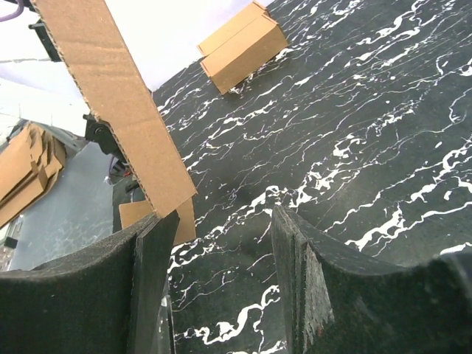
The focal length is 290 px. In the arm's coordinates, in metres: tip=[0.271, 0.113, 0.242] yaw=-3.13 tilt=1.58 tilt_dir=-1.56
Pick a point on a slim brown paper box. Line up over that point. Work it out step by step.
Slim brown paper box: at (84, 32)
Spot straight below the gripper: (331, 316)
Gap right in the image ≈ -0.016 m
Gap up in the image ≈ 0.046 m
Image right, in the arm's axes = (cos(yaw), sin(yaw)) = (cos(-3.13), sin(-3.13)) = (-1.000, -0.012)
Image up, in the arm's axes = (-sin(yaw), cos(yaw)) = (0.012, -1.000)
Move = gap right × image right + gap up × image up = -0.016 × (-1.000, -0.012) + 0.046 × (0.012, -1.000) = (0.017, -0.046) m
New position = tip + move = (0.271, 0.113) + (0.017, -0.046) = (0.288, 0.067) m
Distance to move = √(0.017² + (-0.046)²) = 0.049 m
Lined up to begin with (within 0.02 m)? 0.049 ≥ 0.02, so no
